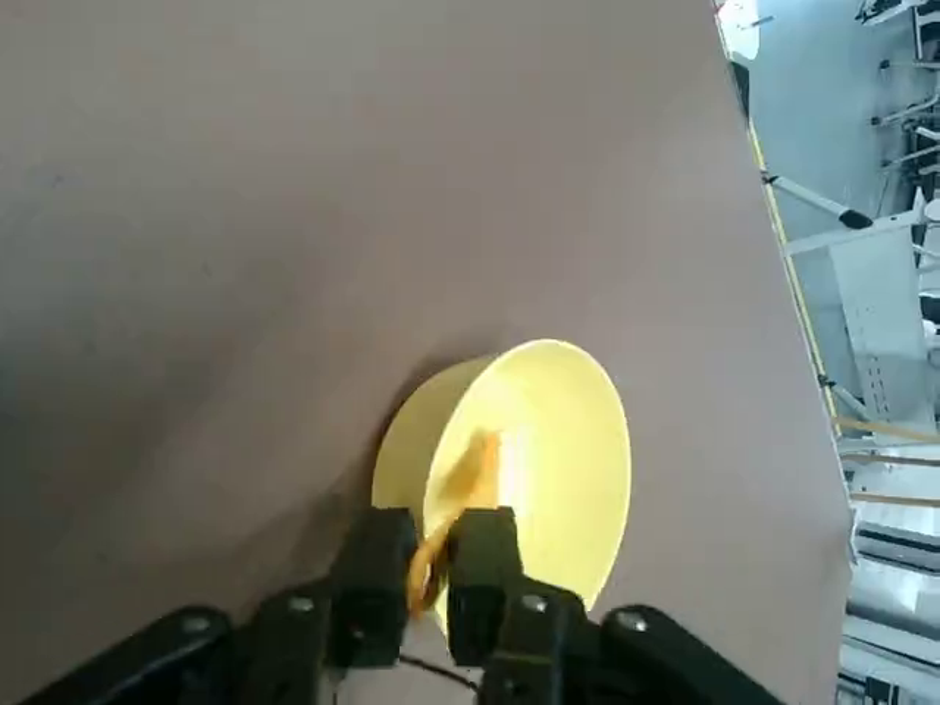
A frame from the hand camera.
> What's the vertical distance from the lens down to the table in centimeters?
It's 17.5 centimeters up.
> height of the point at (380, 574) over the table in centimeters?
It's 8.4 centimeters up.
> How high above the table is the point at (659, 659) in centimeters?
Its height is 13.4 centimeters.
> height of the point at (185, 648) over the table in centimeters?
It's 8.4 centimeters up.
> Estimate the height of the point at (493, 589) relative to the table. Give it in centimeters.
It's 10.0 centimeters up.
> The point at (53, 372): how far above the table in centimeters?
Its height is 0.0 centimeters.
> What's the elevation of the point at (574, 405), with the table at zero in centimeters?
It's 3.0 centimeters up.
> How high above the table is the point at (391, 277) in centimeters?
It's 0.0 centimeters up.
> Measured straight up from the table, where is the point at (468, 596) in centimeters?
Its height is 9.6 centimeters.
